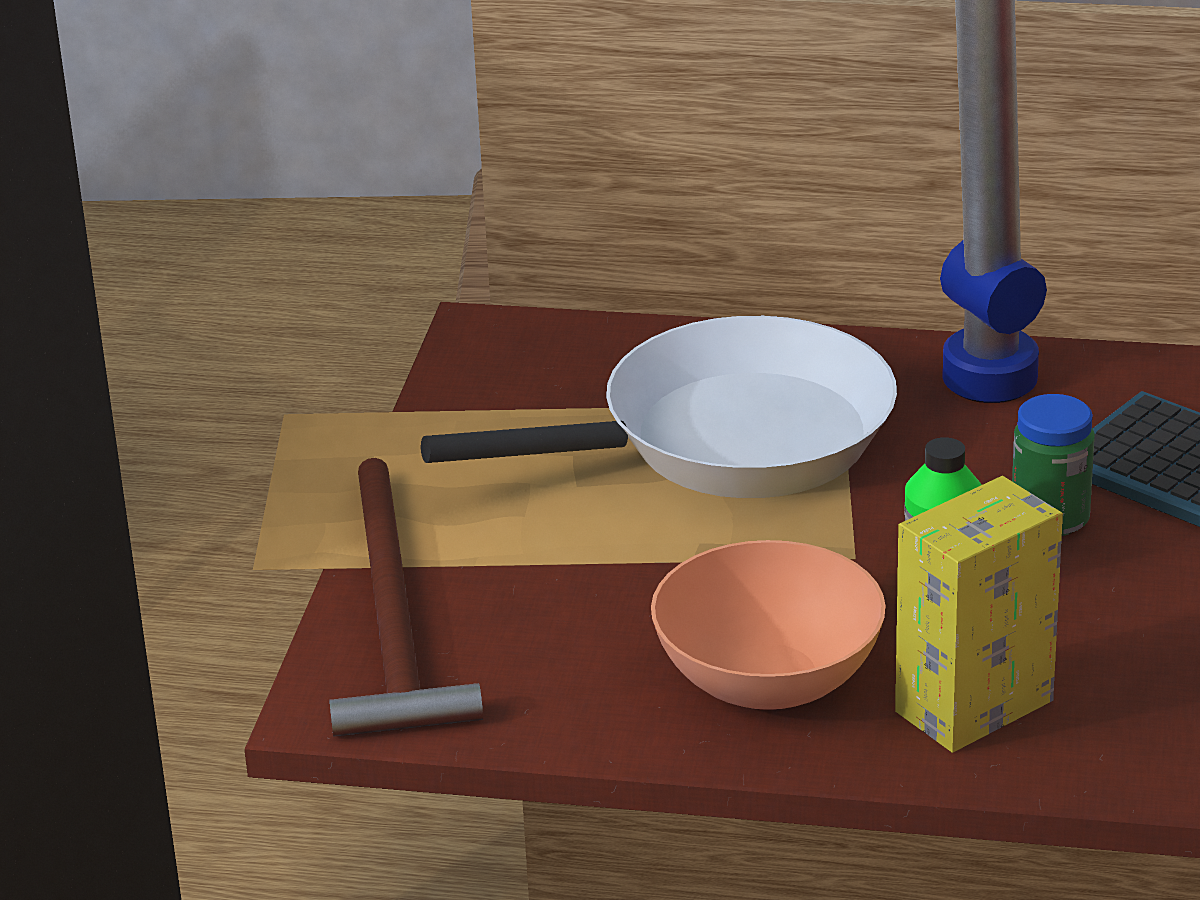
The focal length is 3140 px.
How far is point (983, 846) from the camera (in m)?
3.36
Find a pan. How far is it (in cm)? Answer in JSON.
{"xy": [724, 408], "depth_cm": 265.1}
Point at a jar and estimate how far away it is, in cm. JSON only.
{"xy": [1056, 455], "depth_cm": 243.1}
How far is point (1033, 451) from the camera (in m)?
2.44
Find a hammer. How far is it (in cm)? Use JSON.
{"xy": [395, 634], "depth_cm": 235.8}
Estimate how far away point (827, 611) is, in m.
2.36
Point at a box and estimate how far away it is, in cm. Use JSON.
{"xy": [977, 612], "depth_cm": 220.1}
